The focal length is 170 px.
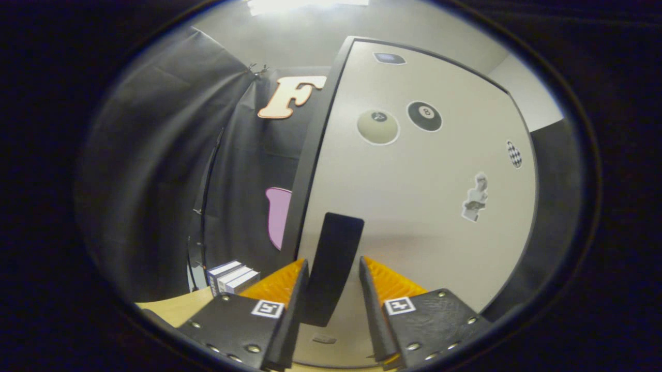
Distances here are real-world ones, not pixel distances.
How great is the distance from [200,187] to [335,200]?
0.742 m

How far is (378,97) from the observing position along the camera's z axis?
16.2cm

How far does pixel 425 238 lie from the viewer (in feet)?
0.462

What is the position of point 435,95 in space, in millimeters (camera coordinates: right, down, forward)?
(127, -142, 152)

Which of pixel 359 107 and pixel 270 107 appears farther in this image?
pixel 270 107

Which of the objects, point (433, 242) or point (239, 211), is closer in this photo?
point (433, 242)

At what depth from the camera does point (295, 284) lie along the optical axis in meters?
0.092

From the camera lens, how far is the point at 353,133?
0.523 feet

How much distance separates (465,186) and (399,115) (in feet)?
0.368

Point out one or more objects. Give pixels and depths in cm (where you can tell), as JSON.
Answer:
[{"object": "light wooden table", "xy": [178, 307]}, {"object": "cabinet door", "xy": [414, 206], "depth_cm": 14.6}, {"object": "pale wall", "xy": [532, 103]}]

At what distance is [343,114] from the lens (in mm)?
163

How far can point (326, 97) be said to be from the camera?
0.549 feet

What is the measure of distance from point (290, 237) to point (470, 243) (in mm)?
191

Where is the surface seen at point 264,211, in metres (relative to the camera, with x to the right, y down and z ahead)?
(-0.261, 0.078, 0.588)

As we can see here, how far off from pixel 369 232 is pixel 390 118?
135 millimetres

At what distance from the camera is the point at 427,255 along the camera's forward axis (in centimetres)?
13.8

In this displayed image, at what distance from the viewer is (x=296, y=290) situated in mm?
84

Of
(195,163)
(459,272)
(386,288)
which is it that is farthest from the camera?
(195,163)
